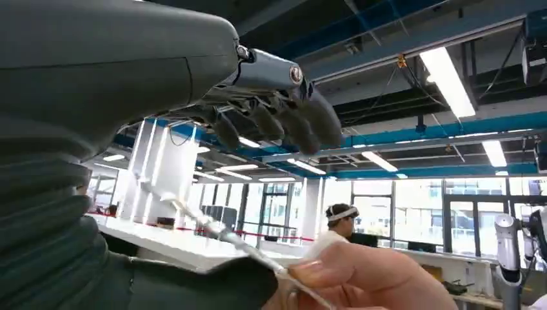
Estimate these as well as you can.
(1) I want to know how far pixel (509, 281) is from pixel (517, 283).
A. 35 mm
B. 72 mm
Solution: A
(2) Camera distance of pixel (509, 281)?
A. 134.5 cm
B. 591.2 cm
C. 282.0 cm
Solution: A
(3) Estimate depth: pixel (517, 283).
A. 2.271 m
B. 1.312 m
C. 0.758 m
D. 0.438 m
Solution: B
